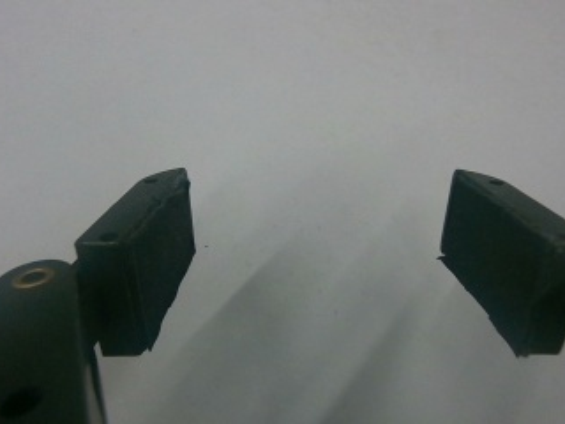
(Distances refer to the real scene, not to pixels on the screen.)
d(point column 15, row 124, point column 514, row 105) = 8.4 in
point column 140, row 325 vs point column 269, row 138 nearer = point column 140, row 325
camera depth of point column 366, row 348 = 4.3 in
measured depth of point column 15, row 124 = 6.6 in
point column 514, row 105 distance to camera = 6.2 in
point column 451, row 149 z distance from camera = 5.8 in
